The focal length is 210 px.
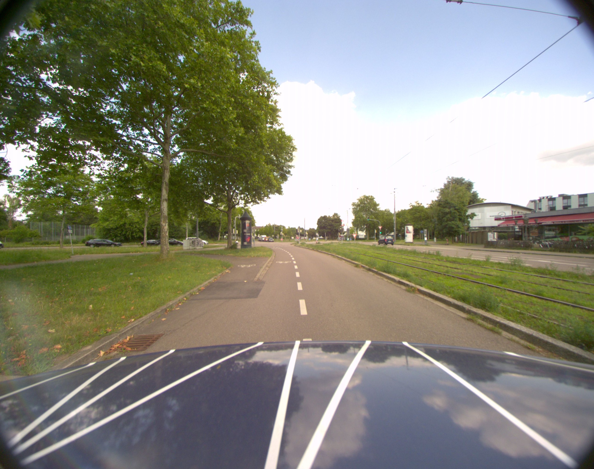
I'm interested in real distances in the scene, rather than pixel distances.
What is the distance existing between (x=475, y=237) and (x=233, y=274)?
1779 inches

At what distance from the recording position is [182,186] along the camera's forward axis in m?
16.1

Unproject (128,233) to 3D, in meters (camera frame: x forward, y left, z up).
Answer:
(49.19, 40.07, 0.88)

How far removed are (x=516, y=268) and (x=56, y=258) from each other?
2710cm

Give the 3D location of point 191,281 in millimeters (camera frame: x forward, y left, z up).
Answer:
(7068, 3596, -1523)

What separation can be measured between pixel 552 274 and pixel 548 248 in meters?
20.0

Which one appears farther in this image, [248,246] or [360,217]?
[360,217]

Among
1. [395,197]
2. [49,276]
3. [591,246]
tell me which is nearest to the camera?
[49,276]

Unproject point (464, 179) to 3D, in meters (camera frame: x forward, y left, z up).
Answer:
(56.18, -44.74, 15.36)

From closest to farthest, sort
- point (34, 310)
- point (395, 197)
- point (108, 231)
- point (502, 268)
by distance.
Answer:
1. point (34, 310)
2. point (502, 268)
3. point (395, 197)
4. point (108, 231)

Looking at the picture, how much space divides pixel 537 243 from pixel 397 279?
27.1 m

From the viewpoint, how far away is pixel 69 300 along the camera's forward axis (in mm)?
4973

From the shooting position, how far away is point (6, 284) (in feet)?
21.0

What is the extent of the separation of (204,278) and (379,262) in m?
10.3

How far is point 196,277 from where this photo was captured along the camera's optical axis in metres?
7.86

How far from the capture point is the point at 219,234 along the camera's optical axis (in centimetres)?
6764

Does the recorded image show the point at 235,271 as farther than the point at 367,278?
Yes

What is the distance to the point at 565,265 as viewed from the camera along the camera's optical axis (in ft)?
37.8

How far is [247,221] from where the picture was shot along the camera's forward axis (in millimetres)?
28982

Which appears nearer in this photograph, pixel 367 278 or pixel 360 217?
pixel 367 278

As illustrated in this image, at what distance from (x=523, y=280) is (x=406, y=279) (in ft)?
15.2

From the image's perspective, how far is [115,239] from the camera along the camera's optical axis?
53524mm

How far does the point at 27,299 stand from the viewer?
509cm
